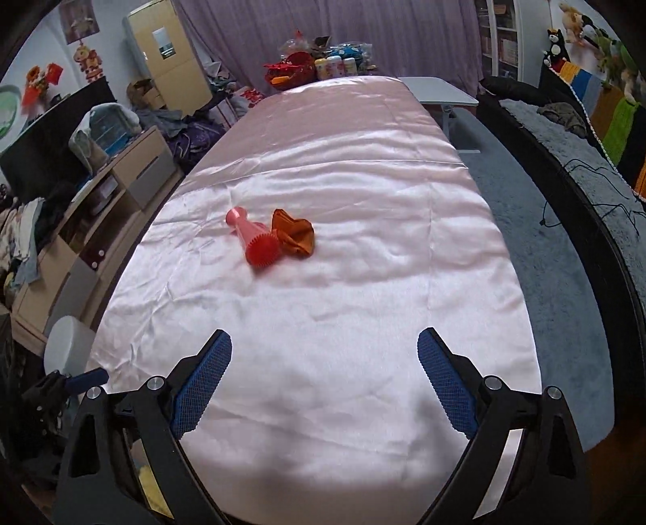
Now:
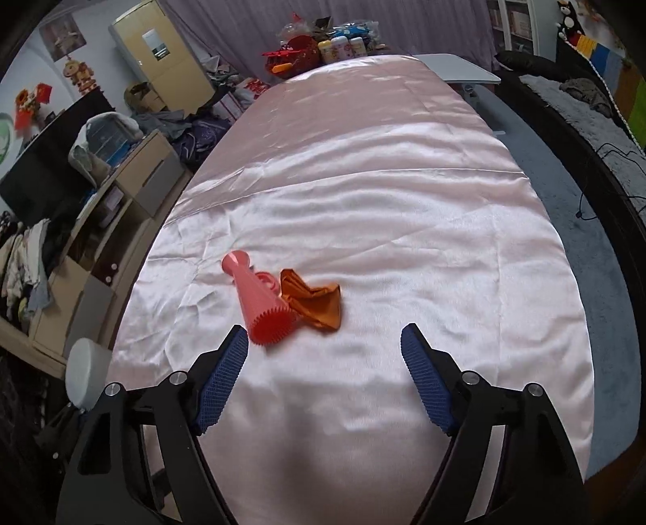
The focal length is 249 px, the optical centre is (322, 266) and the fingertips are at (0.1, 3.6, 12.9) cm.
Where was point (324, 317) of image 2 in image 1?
[301, 243]
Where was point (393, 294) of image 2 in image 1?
[352, 233]
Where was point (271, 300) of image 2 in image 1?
[263, 232]
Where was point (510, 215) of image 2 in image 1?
[445, 189]
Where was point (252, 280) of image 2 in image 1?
[250, 224]
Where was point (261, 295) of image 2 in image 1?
[256, 230]
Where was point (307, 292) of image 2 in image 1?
[291, 221]
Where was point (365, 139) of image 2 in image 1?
[343, 140]
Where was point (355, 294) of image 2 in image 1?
[324, 234]
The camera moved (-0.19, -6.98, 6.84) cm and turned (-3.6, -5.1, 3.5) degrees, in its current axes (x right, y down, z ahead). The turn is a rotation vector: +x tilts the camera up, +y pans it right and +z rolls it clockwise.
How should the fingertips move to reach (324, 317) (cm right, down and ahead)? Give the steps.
In image 1: (301, 243)
Lens distortion: small
Corrected for the turn = (301, 243) rotated by (3.6, 5.1, -3.5) degrees = (321, 228)
Shift in y = 228 - 317 = -89 px
Pixels from centre = 228 - 266 = -38 px
Depth = (focal length · move down - pixels from centre · move ahead) / shift = (249 · (-6.98) - (-38) · 6.84) / (-89) = (-1738.02 - (-259.92)) / (-89) = -1478.1 / (-89) = 16.6 cm
Right of the camera = (x - centre x) · depth / focal length = (324 - 322) · 16.6 / 249 = 0.1 cm
Down from the camera = (y - centre y) · depth / focal length = (317 - 266) · 16.6 / 249 = 3.4 cm
From the fingertips = (right, down, depth) - fingertips = (0.1, 3.4, 16.6) - (0.1, 3.6, 12.9) = (0.0, -0.2, 3.7) cm
Between the fingers? no
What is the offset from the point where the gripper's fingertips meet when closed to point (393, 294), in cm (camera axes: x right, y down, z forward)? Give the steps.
In image 1: (352, 233)
Lens distortion: small
Corrected for the turn = (352, 233) rotated by (3.6, 5.1, -3.5) degrees = (373, 214)
Shift in y = 214 - 294 = -80 px
Pixels from centre = 214 - 266 = -52 px
Depth = (focal length · move down - pixels from centre · move ahead) / shift = (249 · (-6.98) - (-52) · 6.84) / (-80) = (-1738.02 - (-355.68)) / (-80) = -1382.34 / (-80) = 17.3 cm
Right of the camera ≈ 5.1 cm
Down from the camera ≈ 2.0 cm
From the fingertips = (right, down, depth) - fingertips = (5.1, 2.0, 17.3) - (0.1, 3.6, 12.9) = (5.0, -1.6, 4.4) cm
Between the fingers? no
